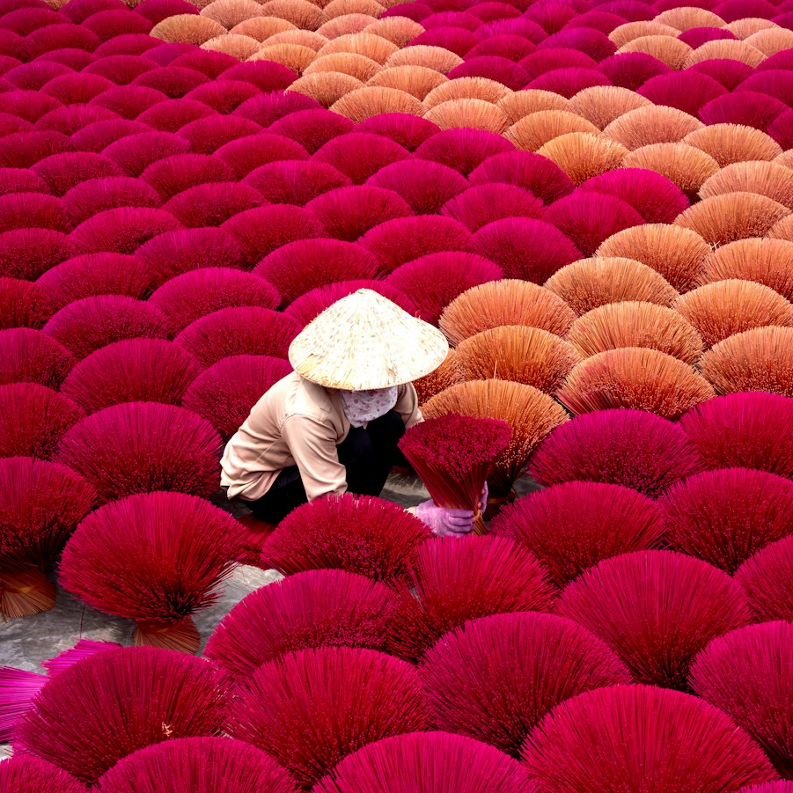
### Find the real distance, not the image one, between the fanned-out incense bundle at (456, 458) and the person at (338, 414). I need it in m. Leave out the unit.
0.53

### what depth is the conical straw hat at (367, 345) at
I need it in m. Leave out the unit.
4.66

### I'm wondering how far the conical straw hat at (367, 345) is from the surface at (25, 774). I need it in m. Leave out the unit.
1.54

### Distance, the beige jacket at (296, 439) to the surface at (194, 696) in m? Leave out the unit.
1.06

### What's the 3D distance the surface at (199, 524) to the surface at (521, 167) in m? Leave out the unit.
2.60

